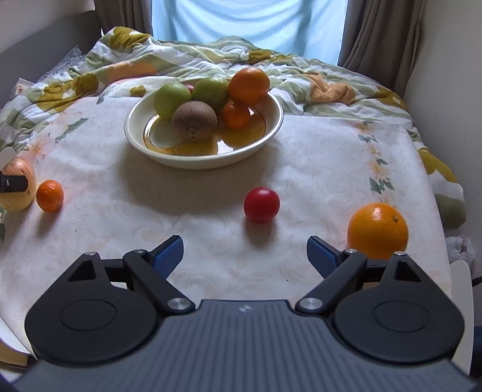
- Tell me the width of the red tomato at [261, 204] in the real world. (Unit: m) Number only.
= 0.031
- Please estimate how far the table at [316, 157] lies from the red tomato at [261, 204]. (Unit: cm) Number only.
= 11.5
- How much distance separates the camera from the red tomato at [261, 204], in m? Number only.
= 0.186
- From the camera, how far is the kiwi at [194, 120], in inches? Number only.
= 9.0
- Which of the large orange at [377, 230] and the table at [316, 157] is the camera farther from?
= table
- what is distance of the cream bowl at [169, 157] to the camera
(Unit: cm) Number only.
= 19.9
